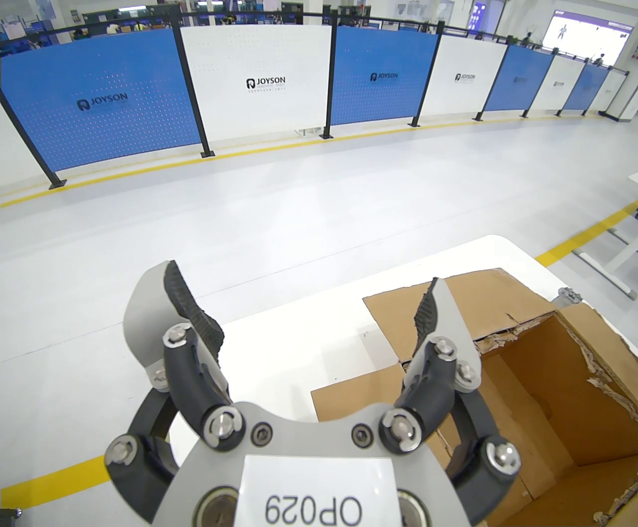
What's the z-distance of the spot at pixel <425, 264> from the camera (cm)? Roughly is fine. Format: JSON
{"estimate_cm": 64}
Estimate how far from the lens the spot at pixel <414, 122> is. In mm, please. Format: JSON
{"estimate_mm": 3182}
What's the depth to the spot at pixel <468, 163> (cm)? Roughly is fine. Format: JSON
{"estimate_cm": 258}
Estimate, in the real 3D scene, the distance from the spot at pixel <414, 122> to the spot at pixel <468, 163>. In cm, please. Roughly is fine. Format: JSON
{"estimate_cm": 108}
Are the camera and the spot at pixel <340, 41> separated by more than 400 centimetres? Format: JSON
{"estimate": false}
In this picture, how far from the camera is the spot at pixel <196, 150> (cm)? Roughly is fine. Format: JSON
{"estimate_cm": 242}
